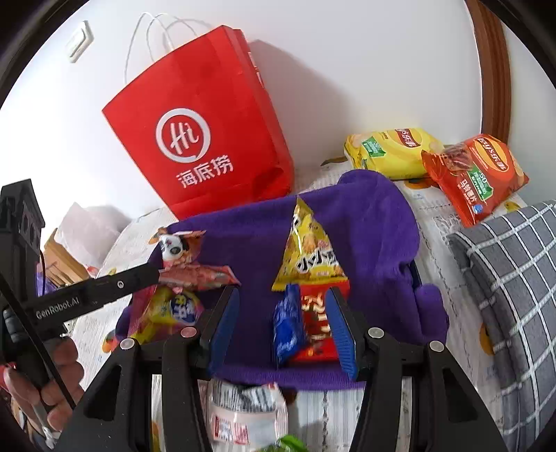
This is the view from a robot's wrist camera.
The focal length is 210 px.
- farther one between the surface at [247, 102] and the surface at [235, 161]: The surface at [235, 161]
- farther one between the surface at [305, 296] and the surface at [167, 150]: The surface at [167, 150]
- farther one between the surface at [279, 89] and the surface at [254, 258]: The surface at [279, 89]
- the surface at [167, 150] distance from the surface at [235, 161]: 0.105 m
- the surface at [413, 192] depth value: 0.255 m
